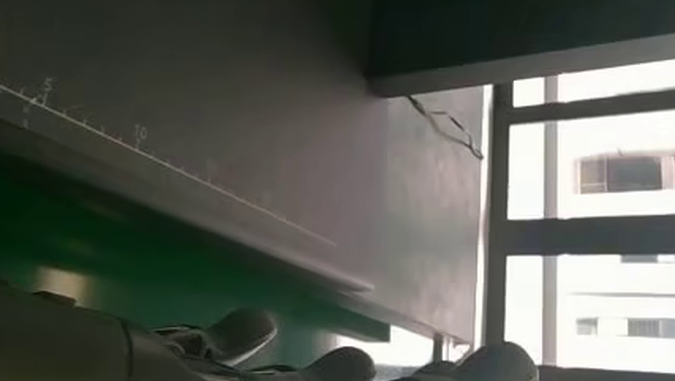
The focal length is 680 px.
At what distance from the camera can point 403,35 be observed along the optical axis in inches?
19.32

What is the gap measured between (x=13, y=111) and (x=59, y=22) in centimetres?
4.1

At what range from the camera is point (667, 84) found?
9.096 ft

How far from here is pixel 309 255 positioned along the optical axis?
421 mm

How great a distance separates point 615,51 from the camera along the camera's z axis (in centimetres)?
42.7

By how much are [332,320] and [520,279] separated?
7.988ft

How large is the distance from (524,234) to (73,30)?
2736 millimetres

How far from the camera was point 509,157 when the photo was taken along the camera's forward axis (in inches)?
114.26

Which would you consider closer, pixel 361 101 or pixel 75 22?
pixel 75 22

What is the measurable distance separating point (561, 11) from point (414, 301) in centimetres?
30.8

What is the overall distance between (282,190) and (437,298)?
34.5cm

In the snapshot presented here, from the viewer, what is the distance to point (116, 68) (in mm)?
283

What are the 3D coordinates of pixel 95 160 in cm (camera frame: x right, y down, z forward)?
(-9.6, -1.2, 27.3)

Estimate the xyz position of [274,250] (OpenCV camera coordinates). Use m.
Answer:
(-0.036, 0.034, 0.388)

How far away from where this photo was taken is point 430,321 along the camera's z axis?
67.2 cm

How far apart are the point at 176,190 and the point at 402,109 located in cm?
34.3

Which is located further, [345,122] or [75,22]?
[345,122]

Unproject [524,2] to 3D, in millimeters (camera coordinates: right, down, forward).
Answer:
(125, -126, 453)

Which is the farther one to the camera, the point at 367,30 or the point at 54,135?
the point at 367,30

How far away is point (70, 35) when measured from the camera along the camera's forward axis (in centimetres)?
26.2

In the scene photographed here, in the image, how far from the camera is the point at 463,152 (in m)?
0.775
